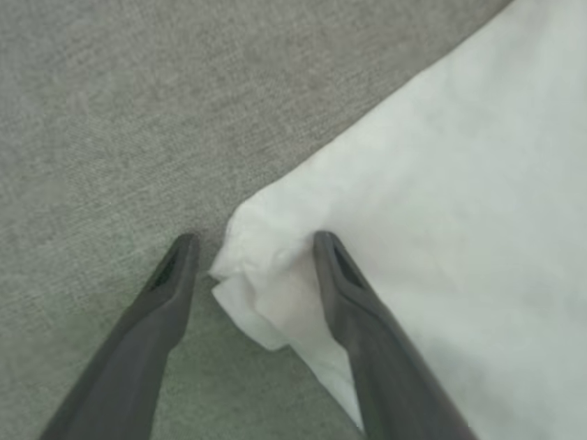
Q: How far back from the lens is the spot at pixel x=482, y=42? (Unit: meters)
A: Roughly 0.108 meters
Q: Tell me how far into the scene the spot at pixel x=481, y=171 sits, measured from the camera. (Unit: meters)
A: Roughly 0.115 meters
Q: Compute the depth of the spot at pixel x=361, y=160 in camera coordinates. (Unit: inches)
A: Roughly 4.4 inches
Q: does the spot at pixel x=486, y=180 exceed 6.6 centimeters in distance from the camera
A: Yep
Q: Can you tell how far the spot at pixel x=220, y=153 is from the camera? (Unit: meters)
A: Roughly 0.106 meters
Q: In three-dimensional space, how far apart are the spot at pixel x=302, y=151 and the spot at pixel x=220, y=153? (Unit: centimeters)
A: Roughly 2.6 centimeters
